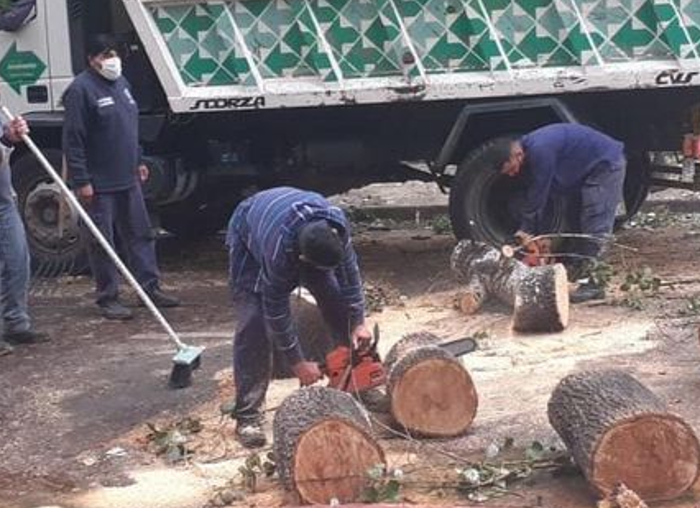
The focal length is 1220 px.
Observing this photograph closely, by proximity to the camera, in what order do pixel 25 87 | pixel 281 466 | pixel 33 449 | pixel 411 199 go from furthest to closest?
pixel 411 199 → pixel 25 87 → pixel 33 449 → pixel 281 466

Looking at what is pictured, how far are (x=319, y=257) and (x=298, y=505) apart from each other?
94cm

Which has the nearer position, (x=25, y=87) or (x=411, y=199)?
(x=25, y=87)

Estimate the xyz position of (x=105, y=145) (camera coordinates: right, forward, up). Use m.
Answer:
(-1.61, 8.12, 0.72)

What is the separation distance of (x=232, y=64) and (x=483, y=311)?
2.73m

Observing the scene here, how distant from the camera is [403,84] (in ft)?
27.8

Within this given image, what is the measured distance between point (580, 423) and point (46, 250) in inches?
239

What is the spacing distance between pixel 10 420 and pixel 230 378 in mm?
1115

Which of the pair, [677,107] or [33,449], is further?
[677,107]

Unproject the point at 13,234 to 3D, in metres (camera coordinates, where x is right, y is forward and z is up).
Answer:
(-2.07, 7.68, 0.13)

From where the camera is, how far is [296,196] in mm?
5143

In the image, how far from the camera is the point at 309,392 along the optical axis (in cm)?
479

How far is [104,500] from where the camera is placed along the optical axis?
5.00 meters

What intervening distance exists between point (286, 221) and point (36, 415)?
208 cm

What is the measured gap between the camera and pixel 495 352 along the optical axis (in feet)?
22.0

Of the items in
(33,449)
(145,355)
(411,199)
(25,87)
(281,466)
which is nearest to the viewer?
(281,466)

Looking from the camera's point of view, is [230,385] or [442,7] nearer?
[230,385]

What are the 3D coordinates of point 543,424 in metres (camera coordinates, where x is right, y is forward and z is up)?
(0.85, 5.37, -0.75)

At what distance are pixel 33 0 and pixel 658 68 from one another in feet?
15.5

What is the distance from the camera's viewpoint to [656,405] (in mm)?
4544

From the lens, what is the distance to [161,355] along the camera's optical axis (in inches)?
284

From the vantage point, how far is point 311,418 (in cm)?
459

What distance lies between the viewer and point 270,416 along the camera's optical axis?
18.8 ft
